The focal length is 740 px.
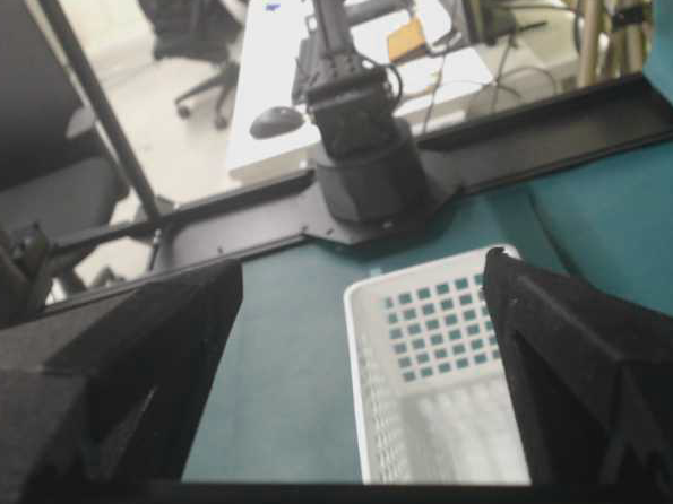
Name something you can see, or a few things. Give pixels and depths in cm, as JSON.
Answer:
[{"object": "basket", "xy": [425, 352], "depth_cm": 60.3}]

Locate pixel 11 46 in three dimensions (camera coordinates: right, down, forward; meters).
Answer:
(-0.828, -0.524, 1.871)

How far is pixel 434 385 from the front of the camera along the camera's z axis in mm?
619

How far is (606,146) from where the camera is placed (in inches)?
33.37

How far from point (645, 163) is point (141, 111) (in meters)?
2.975

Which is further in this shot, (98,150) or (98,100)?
(98,150)

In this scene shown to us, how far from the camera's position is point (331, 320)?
2.418 ft

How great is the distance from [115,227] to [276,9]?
3.431ft

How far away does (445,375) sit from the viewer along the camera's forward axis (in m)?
0.613

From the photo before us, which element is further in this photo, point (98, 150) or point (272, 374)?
point (98, 150)

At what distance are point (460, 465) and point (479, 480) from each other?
0.75 inches

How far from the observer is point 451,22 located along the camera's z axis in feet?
4.455

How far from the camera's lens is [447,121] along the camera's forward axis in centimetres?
117.2

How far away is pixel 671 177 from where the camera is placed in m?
0.769

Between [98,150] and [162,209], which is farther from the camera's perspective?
[98,150]

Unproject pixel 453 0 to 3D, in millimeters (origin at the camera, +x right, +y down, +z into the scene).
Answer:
(201, -435, 1276)

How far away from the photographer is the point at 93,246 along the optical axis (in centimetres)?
103.2

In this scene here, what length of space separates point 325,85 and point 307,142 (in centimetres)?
40.1
